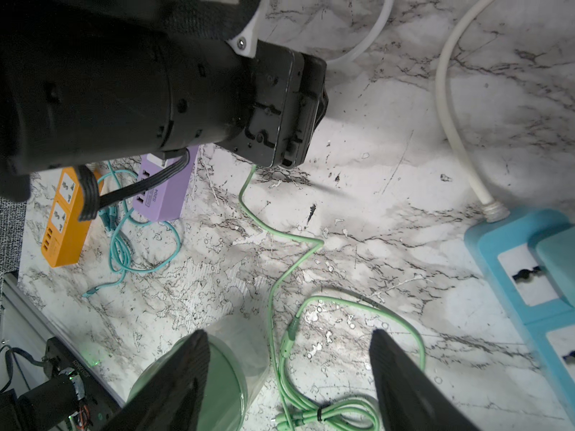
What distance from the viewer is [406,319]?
0.683 ft

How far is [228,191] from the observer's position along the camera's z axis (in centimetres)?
27.9

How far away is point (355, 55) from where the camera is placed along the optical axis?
0.657ft

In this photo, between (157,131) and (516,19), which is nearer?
(157,131)

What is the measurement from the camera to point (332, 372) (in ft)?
0.782

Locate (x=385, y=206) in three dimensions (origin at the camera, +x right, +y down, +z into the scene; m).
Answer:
(0.086, -0.008, 0.210)

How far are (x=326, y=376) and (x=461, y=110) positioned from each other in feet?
0.823

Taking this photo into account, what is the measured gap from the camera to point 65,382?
1.304ft

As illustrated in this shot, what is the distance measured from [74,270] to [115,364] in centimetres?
16.7

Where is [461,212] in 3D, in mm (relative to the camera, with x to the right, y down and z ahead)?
(137, -3, 187)

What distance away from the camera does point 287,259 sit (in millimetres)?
252

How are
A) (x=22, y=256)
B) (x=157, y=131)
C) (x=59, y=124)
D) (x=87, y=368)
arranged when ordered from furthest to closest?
(x=22, y=256) → (x=87, y=368) → (x=157, y=131) → (x=59, y=124)

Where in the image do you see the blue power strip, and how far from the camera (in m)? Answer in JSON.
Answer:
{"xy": [551, 299], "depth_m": 0.146}

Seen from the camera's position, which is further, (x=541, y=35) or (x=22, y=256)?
(x=22, y=256)

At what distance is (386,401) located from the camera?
8.4 centimetres

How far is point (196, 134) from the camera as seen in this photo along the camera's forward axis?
120 mm

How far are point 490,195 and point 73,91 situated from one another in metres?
0.233

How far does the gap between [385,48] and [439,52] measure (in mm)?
42
